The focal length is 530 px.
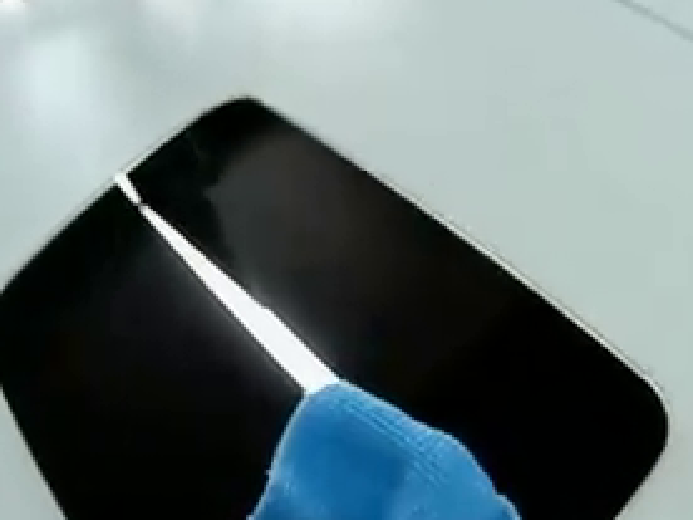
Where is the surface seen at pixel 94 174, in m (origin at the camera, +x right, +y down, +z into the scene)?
(-0.123, -0.047, 0.240)

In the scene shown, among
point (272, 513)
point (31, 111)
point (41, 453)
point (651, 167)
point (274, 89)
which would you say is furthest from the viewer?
point (31, 111)

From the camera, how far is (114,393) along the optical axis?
6.38 inches

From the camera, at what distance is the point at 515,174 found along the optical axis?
7.58 inches

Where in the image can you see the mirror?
(317, 385)

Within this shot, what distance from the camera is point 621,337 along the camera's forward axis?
0.486 feet

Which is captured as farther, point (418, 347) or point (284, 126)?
point (284, 126)

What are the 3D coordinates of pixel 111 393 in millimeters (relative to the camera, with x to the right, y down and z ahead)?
(-80, 41, 162)

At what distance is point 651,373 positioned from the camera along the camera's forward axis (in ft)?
0.458

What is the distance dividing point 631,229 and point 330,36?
7.20 inches

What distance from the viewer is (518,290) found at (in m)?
0.158

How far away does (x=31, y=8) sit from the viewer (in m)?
0.458

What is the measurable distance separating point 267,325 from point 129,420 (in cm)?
5.5

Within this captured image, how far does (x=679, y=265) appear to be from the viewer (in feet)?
0.527

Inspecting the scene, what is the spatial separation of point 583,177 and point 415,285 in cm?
8.3

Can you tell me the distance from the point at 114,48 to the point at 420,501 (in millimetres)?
342

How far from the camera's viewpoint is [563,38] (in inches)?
9.66

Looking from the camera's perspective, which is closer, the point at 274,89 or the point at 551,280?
the point at 551,280
